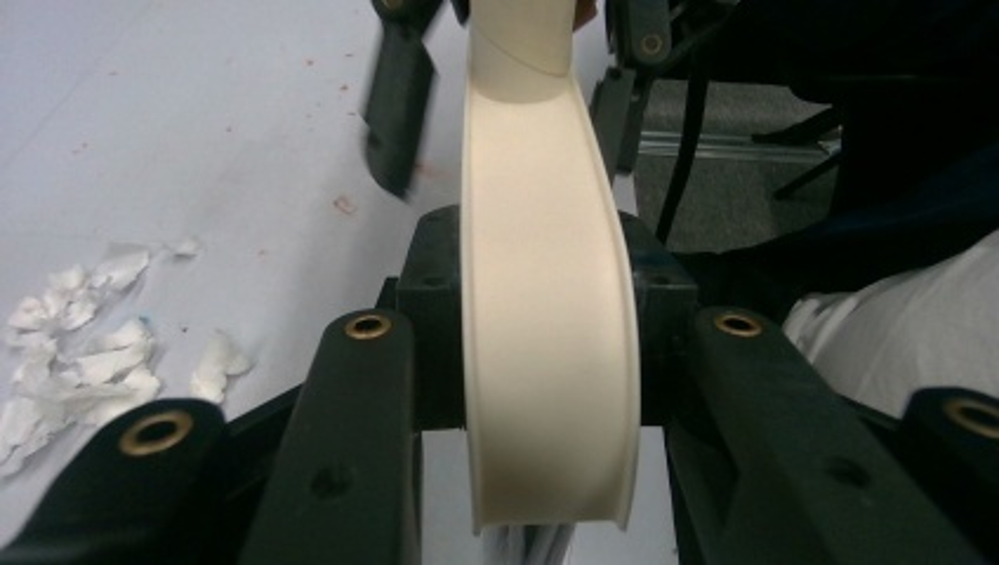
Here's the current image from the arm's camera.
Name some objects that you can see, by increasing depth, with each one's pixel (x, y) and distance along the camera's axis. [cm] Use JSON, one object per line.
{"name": "crumpled white tissue", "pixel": [222, 361], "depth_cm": 21.4}
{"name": "crumpled white tissue", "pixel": [12, 337], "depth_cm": 22.0}
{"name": "crumpled white tissue", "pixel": [29, 314], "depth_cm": 22.7}
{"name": "crumpled white tissue", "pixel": [85, 307], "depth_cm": 22.9}
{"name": "crumpled white tissue", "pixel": [74, 278], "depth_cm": 23.8}
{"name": "crumpled white tissue", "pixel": [116, 274], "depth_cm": 24.0}
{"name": "crumpled white tissue", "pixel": [189, 246], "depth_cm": 25.0}

